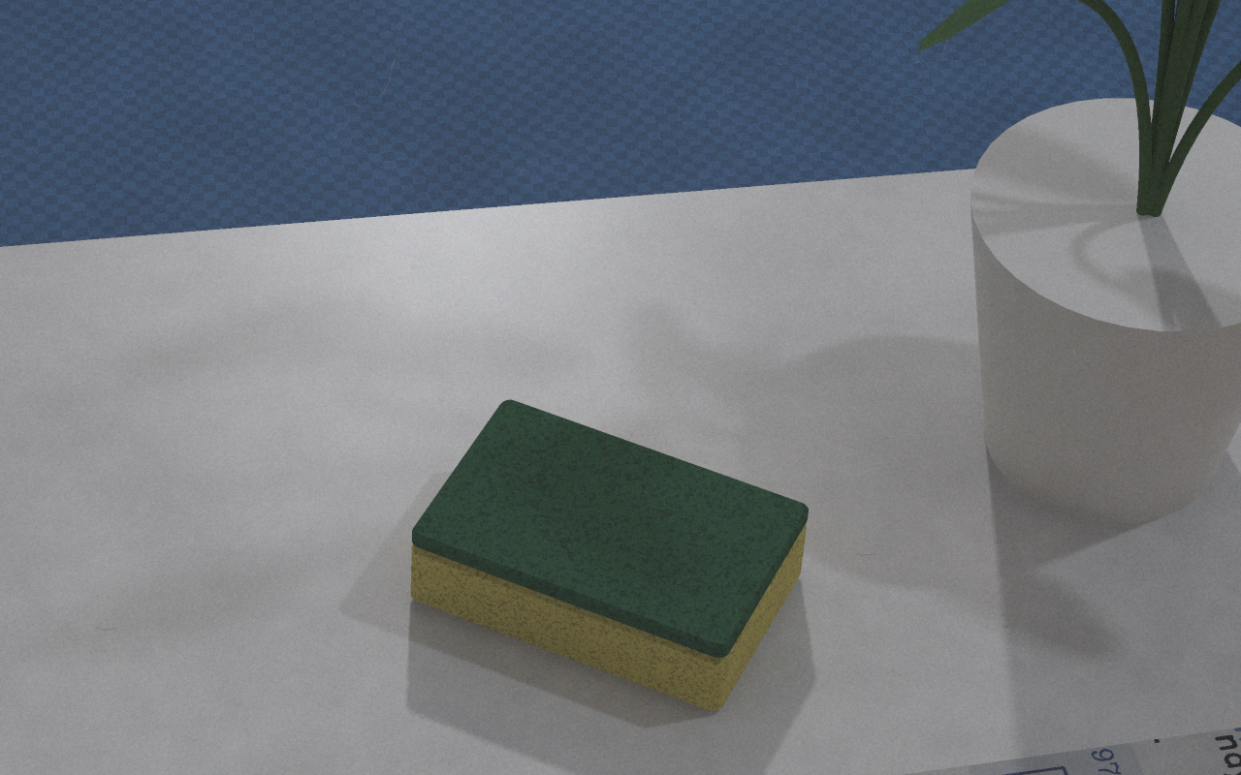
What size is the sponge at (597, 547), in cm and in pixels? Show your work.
Physical size ≈ 11.1 cm
Edges: (441, 489), (776, 614)
Size in the image = √((776 − 441)² + (614 − 489)²) = 358 px
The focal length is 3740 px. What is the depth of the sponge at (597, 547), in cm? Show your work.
Depth = focal length × physical size / size in the image = 3740 × 11.1 / 358 = 116.0 cm
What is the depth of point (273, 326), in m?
1.256
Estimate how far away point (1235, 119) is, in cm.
239.9
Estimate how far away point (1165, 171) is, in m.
1.156
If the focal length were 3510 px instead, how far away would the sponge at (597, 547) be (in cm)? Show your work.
Depth = focal length × physical size / size in the image = 3510 × 11.1 / 358 = 108.8 cm
